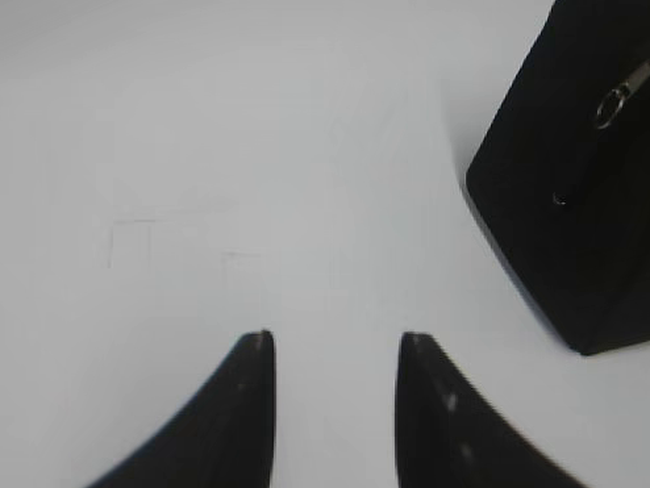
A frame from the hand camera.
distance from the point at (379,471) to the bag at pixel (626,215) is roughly 0.160 m
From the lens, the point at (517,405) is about 0.322 m away.
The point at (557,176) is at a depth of 0.314 m.
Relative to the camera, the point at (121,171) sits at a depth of 0.416 m.
